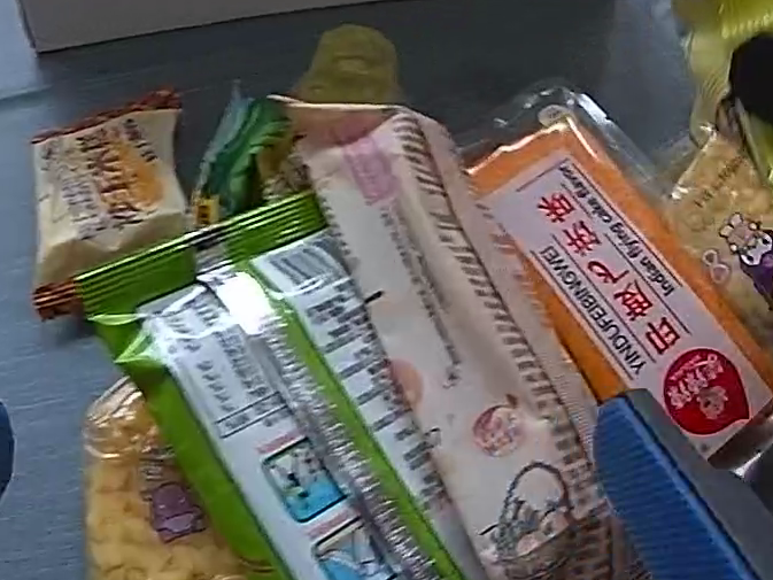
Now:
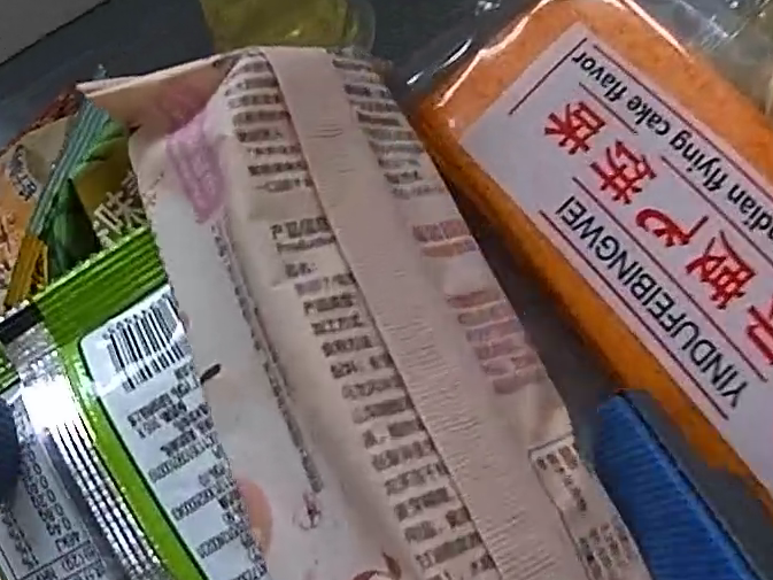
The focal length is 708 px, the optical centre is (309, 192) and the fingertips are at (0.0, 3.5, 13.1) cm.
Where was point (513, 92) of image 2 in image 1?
[520, 179]
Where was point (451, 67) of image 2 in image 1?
[473, 153]
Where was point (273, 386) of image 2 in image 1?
[426, 304]
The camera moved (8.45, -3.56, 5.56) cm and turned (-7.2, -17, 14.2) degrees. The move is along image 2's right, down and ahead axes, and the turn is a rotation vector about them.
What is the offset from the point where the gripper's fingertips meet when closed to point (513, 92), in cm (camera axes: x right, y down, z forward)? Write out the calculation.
In image 1: (520, 179)
Lens distortion: small
With the camera's turn undone = (520, 179) rotated by (7.2, 17, -14.2) degrees = (759, -8)
Shift in x = 759 - 513 = 246 px
Pixels from centre = 759 - 309 = 450 px
Depth = (focal length · move right - pixels from centre · move ahead) / shift = (708 · 8.45 - 450 · 5.56) / 246 = (5982.6 - 2502) / 246 = 3480.6 / 246 = 14.1 cm
Right of the camera ≈ 4.2 cm
Down from the camera ≈ -2.1 cm
Offset = (right, down, depth) - fingertips = (4.2, -2.1, 14.1) - (0.0, 3.5, 13.1) = (4.2, -5.6, 1.0) cm
Between the fingers? no
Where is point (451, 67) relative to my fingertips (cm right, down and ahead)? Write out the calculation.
In image 1: (473, 153)
Lens distortion: small
With the camera's turn undone = (473, 153) rotated by (7.2, 17, -14.2) degrees = (693, -21)
Shift in x = 693 - 451 = 242 px
Pixels from centre = 693 - 309 = 384 px
Depth = (focal length · move right - pixels from centre · move ahead) / shift = (708 · 8.45 - 384 · 5.56) / 242 = (5982.6 - 2135.04) / 242 = 3847.56 / 242 = 15.9 cm
Right of the camera = (x - centre x) · depth / focal length = (451 - 309) · 15.9 / 708 = 3.2 cm
Down from the camera = (y - centre y) · depth / focal length = (67 - 192) · 15.9 / 708 = -2.8 cm
Offset = (right, down, depth) - fingertips = (3.2, -2.8, 15.9) - (0.0, 3.5, 13.1) = (3.2, -6.3, 2.8) cm
Between the fingers? no
